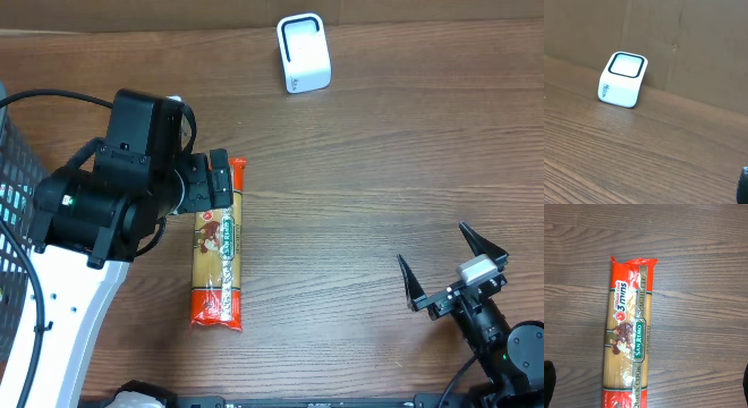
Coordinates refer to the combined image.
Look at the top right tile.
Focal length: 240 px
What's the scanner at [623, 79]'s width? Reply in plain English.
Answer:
It's about 9.0 centimetres across.
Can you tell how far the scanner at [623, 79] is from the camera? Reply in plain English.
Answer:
I'd say 52.0 centimetres.
